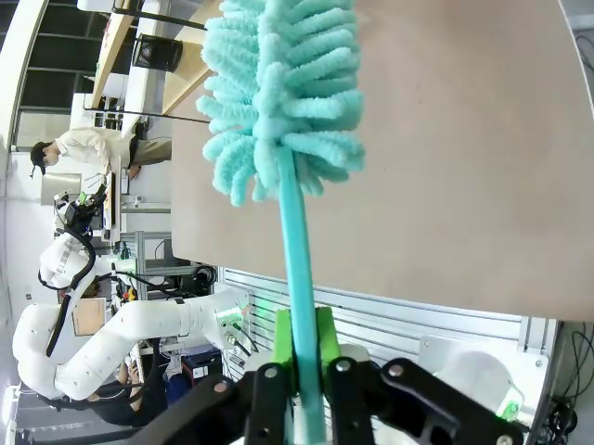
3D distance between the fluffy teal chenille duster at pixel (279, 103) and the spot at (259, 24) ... 0.04 m
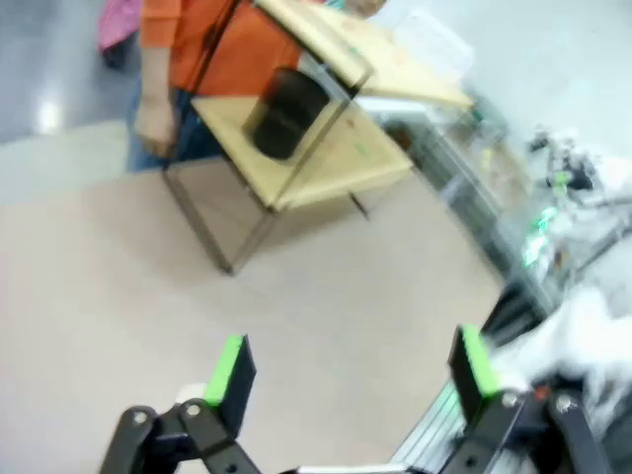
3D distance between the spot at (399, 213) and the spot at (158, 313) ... 0.79 m
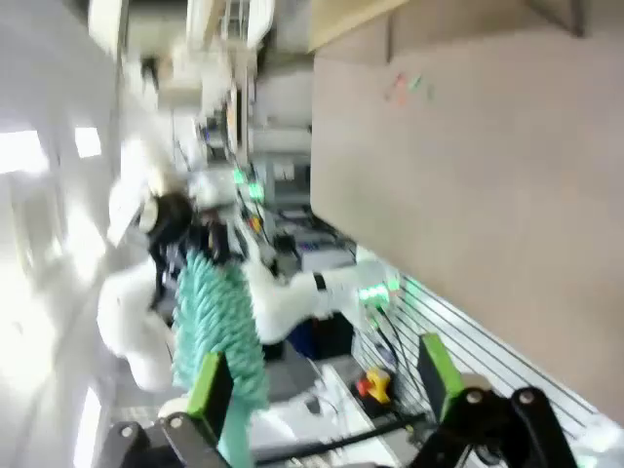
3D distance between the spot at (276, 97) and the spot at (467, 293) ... 2.54 m
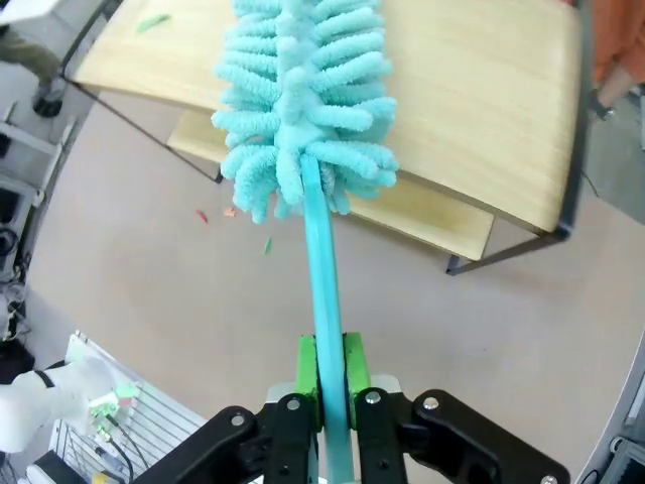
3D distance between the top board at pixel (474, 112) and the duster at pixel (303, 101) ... 0.09 m
